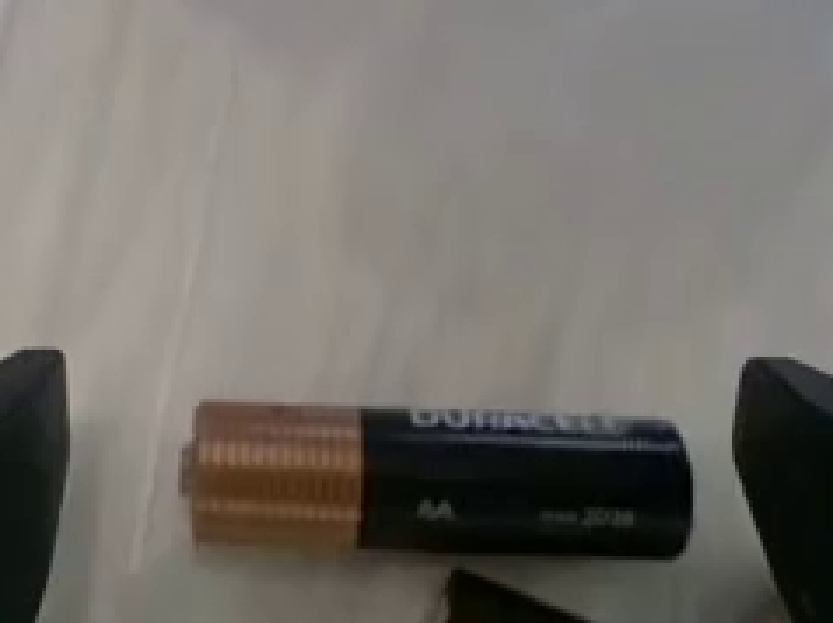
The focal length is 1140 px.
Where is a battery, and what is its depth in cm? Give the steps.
Pixel: (320, 477)
Endpoints: (184, 472), (691, 489)
Span in the image = √((691 - 184)² + (489 - 472)²) = 507 px
Real span ≈ 5.1 cm
Depth = focal length · real span / span in the image = 1140 · 5.1 / 507 = 11.5 cm
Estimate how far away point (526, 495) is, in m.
0.11
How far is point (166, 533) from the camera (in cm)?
11.9
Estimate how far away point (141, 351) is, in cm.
12.7
